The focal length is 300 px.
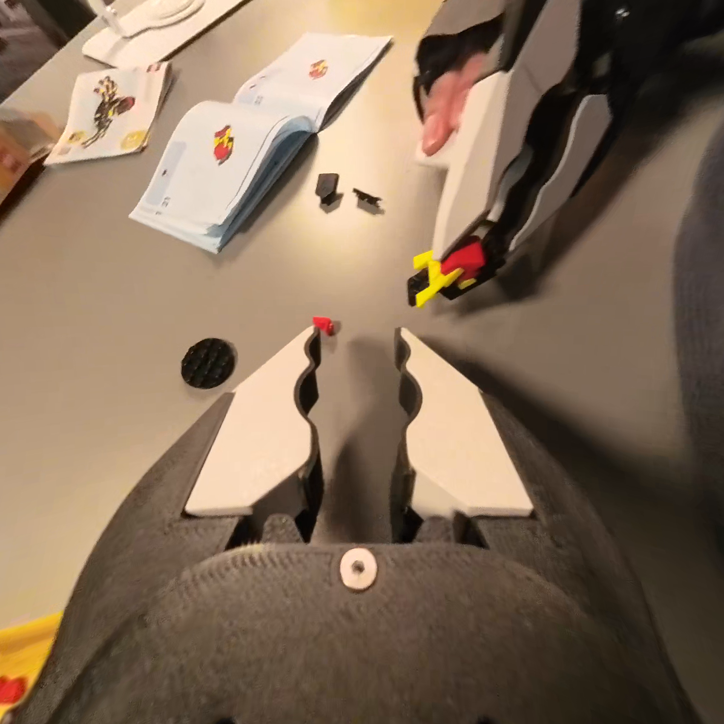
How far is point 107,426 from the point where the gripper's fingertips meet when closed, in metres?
0.16

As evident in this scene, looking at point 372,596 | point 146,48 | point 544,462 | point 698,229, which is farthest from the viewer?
point 146,48

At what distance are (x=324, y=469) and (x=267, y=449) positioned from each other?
0.08 m

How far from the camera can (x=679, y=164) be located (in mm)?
181

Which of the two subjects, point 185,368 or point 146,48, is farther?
point 146,48

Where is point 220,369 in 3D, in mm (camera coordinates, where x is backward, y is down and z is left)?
(-176, 4, 82)

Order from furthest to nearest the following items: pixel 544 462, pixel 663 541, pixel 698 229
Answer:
pixel 698 229 > pixel 663 541 > pixel 544 462

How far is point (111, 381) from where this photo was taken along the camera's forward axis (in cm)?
18.8

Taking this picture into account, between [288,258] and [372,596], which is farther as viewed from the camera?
[288,258]

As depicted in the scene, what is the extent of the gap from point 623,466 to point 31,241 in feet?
1.43

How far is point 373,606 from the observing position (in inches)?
1.81

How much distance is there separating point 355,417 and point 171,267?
17.5 cm

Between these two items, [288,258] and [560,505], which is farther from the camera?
[288,258]

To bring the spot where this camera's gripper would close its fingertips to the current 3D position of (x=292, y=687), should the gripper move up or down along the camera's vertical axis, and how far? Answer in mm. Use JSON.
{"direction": "down", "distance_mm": 57}

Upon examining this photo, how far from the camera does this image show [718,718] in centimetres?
9.8

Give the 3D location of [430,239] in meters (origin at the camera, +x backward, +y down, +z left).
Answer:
(-0.190, -0.077, -0.043)

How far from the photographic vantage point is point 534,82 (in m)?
0.11

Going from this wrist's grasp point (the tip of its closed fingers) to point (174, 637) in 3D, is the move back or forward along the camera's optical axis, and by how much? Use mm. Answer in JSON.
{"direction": "back", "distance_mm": 109}

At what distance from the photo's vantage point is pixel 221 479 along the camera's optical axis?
68 millimetres

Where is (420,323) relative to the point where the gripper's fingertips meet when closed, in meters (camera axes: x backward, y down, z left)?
(-0.017, -0.006, -0.033)

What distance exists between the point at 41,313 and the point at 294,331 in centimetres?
19.8

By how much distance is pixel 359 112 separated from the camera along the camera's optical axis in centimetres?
25.1

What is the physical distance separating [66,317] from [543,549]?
0.30m

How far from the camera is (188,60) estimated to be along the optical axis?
0.34m

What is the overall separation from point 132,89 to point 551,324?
451mm

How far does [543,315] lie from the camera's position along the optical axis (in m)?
0.16

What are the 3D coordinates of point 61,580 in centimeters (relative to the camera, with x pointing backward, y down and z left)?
(-14.7, 10.6, 14.6)
